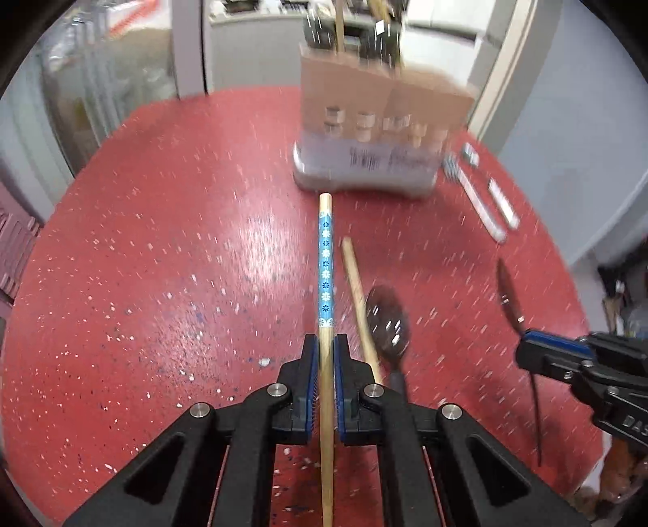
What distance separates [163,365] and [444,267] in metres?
0.244

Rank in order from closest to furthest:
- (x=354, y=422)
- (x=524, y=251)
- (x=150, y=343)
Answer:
(x=354, y=422) < (x=150, y=343) < (x=524, y=251)

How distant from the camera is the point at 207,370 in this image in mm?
144

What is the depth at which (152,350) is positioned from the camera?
14.3cm

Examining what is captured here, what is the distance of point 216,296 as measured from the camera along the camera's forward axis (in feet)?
0.565

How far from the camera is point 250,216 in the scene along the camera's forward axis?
8.50 inches

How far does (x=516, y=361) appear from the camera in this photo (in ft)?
0.339

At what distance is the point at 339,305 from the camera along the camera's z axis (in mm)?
181

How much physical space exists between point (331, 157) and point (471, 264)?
0.171 metres

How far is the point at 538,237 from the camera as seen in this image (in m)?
0.270

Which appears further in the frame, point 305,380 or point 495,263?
point 495,263

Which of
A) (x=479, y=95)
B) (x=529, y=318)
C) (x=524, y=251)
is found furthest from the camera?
(x=479, y=95)

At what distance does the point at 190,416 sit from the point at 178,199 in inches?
9.24

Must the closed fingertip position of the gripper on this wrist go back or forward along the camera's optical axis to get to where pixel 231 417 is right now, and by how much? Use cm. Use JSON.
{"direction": "back", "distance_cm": 6.6}

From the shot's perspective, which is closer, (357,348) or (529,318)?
(357,348)

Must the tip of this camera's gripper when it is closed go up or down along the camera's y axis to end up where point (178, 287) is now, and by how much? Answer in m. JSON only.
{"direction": "up", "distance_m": 0.027}

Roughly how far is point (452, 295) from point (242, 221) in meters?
0.197

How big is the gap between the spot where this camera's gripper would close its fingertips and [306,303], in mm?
53

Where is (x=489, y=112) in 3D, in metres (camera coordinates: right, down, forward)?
(0.337, -0.340, 0.351)

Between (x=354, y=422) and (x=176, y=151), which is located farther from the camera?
(x=176, y=151)

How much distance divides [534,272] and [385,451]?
1.007 ft

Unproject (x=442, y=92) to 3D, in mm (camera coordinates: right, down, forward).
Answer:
(95, -152, 147)

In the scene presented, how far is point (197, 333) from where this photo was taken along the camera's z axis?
0.156 metres

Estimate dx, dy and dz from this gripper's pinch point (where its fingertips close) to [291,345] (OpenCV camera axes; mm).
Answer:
(-23, 11, 31)

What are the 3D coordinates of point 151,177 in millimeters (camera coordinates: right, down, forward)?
(-218, -123, 237)

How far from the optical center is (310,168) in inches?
8.68

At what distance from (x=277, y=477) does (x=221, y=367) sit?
8.0 centimetres
